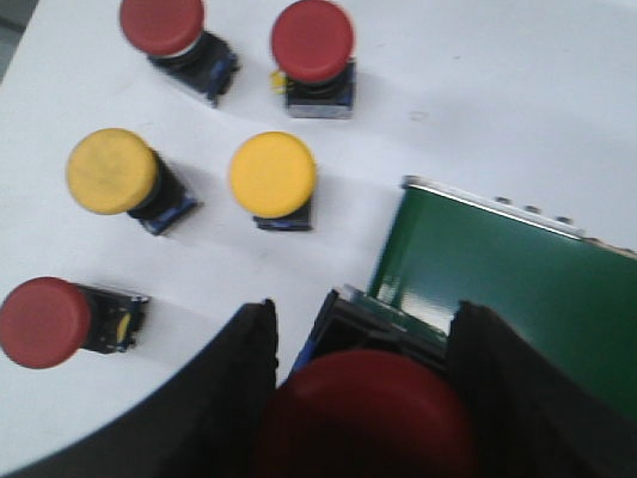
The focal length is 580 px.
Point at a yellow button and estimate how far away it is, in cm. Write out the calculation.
Location: (271, 167)
Opposite edges: (231, 188), (313, 161)
Span in the image = sqrt((313 - 231)^2 + (188 - 161)^2) = 86 px
Physical span: about 3.7 cm
Distance = focal length * physical span / span in the image = 580 * 3.7 / 86 = 25.0 cm
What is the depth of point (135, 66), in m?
0.338
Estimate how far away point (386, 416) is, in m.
0.095
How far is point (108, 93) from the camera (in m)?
0.336
